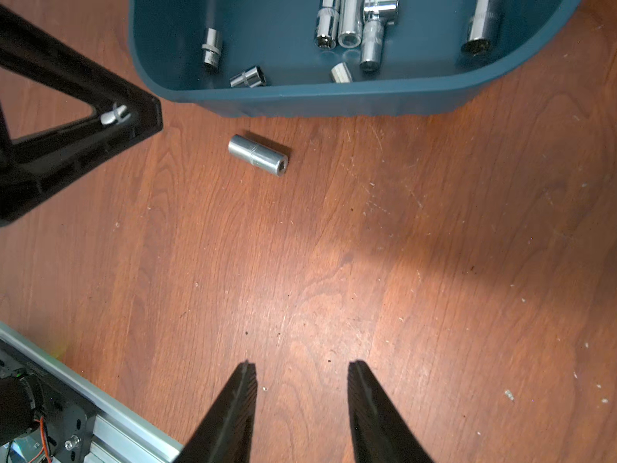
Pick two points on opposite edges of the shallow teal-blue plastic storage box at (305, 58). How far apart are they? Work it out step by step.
True span ≈ 22.0 cm
Endpoints: (132, 58), (528, 58)
Span in pixels = 528 - 132 = 396 px
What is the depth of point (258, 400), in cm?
22.1
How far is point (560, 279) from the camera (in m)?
0.157
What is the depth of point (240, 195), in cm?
22.5
